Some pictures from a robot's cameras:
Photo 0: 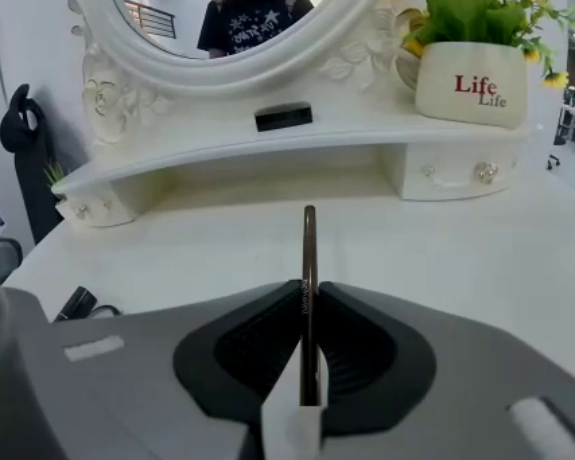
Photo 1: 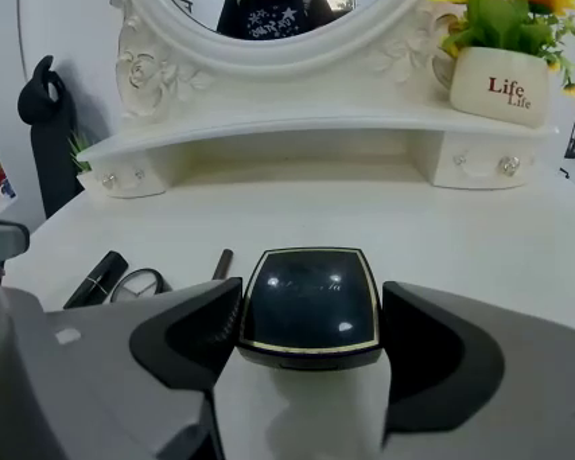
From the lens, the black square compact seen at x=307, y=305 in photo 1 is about 0.107 metres away.
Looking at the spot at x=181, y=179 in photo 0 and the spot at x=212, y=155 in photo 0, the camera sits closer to the spot at x=212, y=155 in photo 0.
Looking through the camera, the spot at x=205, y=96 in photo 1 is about 0.279 metres away.
